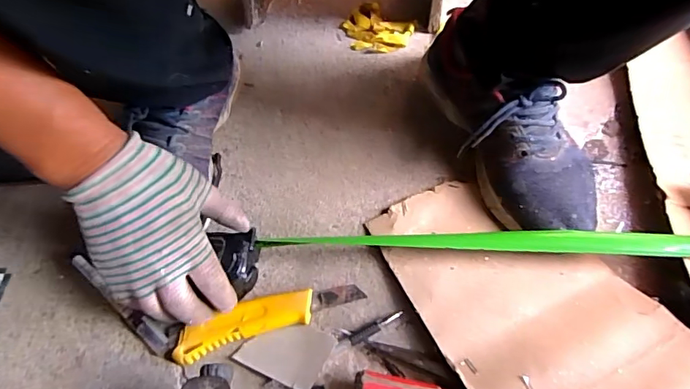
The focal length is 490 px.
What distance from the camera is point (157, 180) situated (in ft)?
1.28

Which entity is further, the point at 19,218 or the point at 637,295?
the point at 19,218

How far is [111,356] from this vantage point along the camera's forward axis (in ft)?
1.45

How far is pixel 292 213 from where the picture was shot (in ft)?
1.69

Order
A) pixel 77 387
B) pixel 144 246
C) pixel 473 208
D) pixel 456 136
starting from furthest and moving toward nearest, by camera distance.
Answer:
pixel 456 136 > pixel 473 208 > pixel 77 387 > pixel 144 246

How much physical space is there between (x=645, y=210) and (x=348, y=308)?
316mm

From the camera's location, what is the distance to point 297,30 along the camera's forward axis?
0.65 m

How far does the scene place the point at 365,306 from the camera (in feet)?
1.51

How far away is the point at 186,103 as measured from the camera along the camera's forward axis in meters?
0.47

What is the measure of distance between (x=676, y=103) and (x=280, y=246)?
0.49 m

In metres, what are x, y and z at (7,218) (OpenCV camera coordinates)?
(-0.349, 0.025, 0.512)

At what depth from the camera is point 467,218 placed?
1.649 feet

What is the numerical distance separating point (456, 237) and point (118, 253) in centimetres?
30.2

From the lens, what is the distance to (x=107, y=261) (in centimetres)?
38.6

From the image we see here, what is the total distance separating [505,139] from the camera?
476mm

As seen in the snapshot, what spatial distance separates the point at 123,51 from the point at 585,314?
43.5cm

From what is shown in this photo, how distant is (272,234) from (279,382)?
146 mm

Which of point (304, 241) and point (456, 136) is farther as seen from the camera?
point (456, 136)

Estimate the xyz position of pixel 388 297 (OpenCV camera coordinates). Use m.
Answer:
(0.041, 0.096, 0.461)

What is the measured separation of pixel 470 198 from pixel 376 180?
100mm

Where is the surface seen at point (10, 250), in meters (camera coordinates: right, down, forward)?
(-0.333, 0.056, 0.493)

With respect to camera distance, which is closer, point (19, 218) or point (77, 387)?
point (77, 387)

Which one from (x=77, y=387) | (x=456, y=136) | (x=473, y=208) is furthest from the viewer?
(x=456, y=136)
